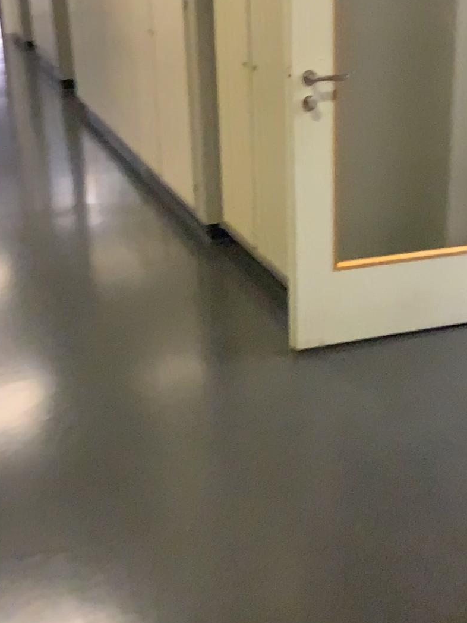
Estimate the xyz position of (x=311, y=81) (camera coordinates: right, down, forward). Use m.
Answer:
(0.25, -0.75, 3.04)

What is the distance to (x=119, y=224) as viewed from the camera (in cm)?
500

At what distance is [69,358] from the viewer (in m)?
3.49

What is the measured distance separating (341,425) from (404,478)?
343 mm

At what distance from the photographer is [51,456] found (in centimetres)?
285

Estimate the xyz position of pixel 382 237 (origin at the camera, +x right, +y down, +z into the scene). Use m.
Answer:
(0.59, -0.29, 3.70)

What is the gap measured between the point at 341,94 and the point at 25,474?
1751 millimetres

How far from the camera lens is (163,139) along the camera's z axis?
486cm

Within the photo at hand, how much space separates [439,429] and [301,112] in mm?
1110

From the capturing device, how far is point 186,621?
2.16 metres

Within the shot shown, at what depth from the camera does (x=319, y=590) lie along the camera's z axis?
2224mm

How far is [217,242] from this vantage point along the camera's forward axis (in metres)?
4.48

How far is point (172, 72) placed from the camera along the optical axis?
4.54 m

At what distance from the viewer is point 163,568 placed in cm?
234

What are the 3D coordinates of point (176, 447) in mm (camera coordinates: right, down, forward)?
(-166, 402, 2859)
